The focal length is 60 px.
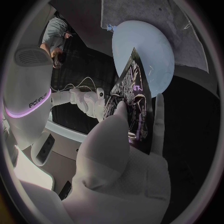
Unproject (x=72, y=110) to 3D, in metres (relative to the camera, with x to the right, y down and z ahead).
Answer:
(-0.908, -0.032, 1.270)

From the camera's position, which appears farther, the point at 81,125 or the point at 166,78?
the point at 81,125

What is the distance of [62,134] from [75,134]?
0.39 metres

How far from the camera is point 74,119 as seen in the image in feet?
4.46

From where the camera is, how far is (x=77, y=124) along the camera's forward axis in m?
1.42

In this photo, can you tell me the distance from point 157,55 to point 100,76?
1088 mm

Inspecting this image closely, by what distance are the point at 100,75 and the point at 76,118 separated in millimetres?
934

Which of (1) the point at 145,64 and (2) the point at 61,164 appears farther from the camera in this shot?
(2) the point at 61,164

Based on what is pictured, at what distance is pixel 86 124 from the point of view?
4.652ft

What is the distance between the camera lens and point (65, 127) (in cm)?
145.9

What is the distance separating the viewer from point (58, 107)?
122.4cm

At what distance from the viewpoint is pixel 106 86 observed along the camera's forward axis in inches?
44.10

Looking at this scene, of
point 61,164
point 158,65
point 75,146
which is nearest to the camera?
point 158,65

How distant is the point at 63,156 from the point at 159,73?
1.72 metres

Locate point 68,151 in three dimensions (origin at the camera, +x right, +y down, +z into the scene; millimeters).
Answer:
(-1038, 722, 1151)

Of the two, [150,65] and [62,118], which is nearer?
[150,65]

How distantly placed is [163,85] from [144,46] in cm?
8.7

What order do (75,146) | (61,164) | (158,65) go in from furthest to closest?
(75,146) → (61,164) → (158,65)

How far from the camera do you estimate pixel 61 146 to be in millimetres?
1141

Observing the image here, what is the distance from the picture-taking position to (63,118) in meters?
1.36

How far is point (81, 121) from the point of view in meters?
1.38

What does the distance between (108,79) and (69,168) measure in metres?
1.60

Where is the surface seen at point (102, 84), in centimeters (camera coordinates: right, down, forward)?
(-18.5, -41.1, 109.5)
